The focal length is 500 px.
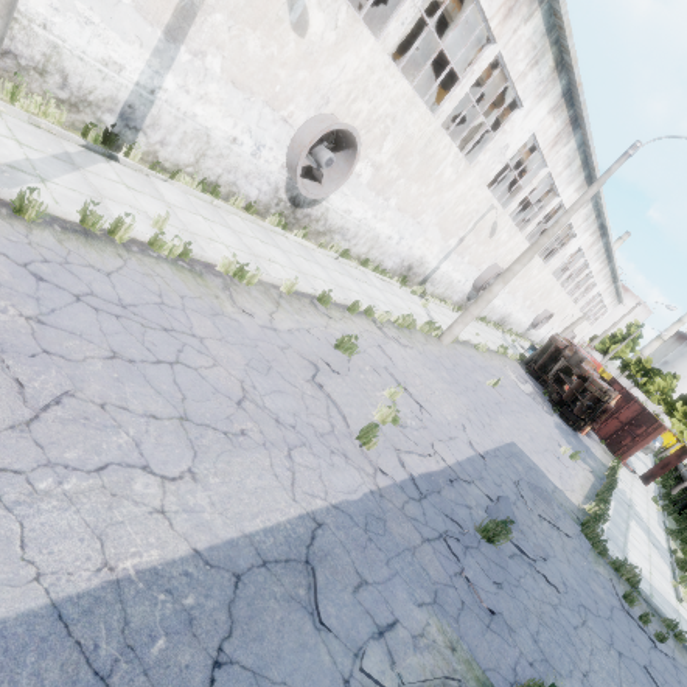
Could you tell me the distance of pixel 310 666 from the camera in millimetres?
4164

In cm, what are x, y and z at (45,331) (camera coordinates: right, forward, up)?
(-320, 531, 10)

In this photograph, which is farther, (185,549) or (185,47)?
(185,47)

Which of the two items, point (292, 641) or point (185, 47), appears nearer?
point (292, 641)

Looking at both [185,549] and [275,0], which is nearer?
[185,549]

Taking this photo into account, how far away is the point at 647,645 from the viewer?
10.0 metres

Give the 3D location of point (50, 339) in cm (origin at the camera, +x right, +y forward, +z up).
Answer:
(-313, 526, 2)

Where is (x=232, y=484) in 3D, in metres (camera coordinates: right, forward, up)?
(-1.25, 5.38, -1.59)

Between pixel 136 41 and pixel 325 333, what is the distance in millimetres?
6659

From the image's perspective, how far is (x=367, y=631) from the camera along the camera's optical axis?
16.3ft

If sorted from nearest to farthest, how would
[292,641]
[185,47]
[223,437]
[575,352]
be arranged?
[292,641]
[223,437]
[185,47]
[575,352]

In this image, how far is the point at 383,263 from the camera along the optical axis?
21.9m

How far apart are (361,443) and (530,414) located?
50.0ft

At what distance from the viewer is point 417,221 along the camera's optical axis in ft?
69.5

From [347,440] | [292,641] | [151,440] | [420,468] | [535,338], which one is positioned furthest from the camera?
[535,338]

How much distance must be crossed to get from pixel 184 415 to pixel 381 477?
3525 mm

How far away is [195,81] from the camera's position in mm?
11433

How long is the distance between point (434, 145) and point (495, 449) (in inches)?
428

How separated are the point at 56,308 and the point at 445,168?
55.2ft

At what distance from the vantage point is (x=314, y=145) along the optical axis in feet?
48.3

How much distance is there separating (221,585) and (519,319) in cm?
4131

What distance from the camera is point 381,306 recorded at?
17.2 meters

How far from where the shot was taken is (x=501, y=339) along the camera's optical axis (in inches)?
1394
